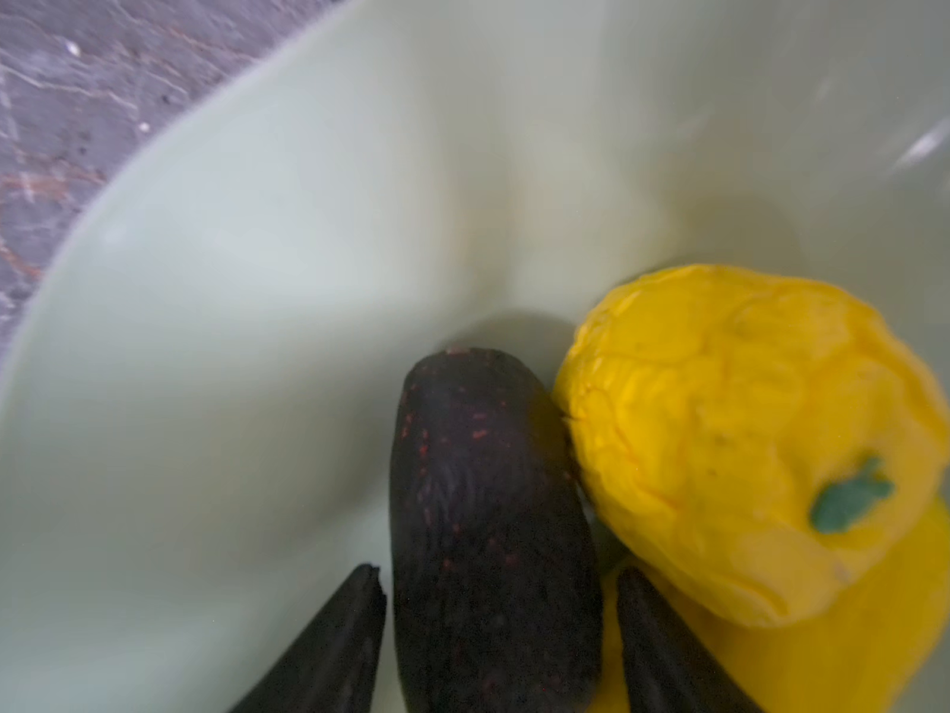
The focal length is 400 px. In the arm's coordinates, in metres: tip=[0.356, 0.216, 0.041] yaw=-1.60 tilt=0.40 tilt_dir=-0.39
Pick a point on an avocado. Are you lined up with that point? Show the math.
Avocado: at (491, 494)
Where the gripper would land: (503, 582)
Gap right in the picture ≈ -0.004 m
Gap up in the picture ≈ 0.025 m
Picture right, in the arm's axes = (cos(yaw), sin(yaw)) = (cos(-1.60), sin(-1.60)) = (-0.029, -1.000)
Picture up, in the arm's axes = (-sin(yaw), cos(yaw)) = (1.000, -0.029)
Move = gap right × picture right + gap up × picture up = -0.004 × (-0.029, -1.000) + 0.025 × (1.000, -0.029) = (0.025, 0.003) m
Target = tip + move = (0.356, 0.216) + (0.025, 0.003) = (0.381, 0.219) m
Distance to move = √(0.025² + 0.003²) = 0.025 m
Lined up (within 0.02 m)? 0.025 ≥ 0.02, so no
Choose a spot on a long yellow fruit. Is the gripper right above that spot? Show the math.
Long yellow fruit: at (861, 624)
Where the gripper would land: (503, 582)
Gap right in the picture ≈ 0.069 m
Gap up in the picture ≈ 0.001 m
Picture right, in the arm's axes = (cos(yaw), sin(yaw)) = (cos(-1.60), sin(-1.60)) = (-0.029, -1.000)
Picture up, in the arm's axes = (-sin(yaw), cos(yaw)) = (1.000, -0.029)
Move = gap right × picture right + gap up × picture up = 0.069 × (-0.029, -1.000) + 0.001 × (1.000, -0.029) = (-0.001, -0.069) m
Target = tip + move = (0.356, 0.216) + (-0.001, -0.069) = (0.355, 0.147) m
Distance to move = √((-0.001)² + (-0.069)²) = 0.069 m
Lined up (within 0.02 m)? 0.069 ≥ 0.02, so no
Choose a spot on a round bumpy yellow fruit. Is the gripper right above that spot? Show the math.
Round bumpy yellow fruit: at (744, 432)
Where the gripper would land: (503, 582)
Gap right in the picture ≈ 0.039 m
Gap up in the picture ≈ 0.040 m
Picture right, in the arm's axes = (cos(yaw), sin(yaw)) = (cos(-1.60), sin(-1.60)) = (-0.029, -1.000)
Picture up, in the arm's axes = (-sin(yaw), cos(yaw)) = (1.000, -0.029)
Move = gap right × picture right + gap up × picture up = 0.039 × (-0.029, -1.000) + 0.040 × (1.000, -0.029) = (0.039, -0.040) m
Target = tip + move = (0.356, 0.216) + (0.039, -0.040) = (0.395, 0.176) m
Distance to move = √(0.039² + (-0.040)²) = 0.056 m
Lined up (within 0.02 m)? 0.056 ≥ 0.02, so no
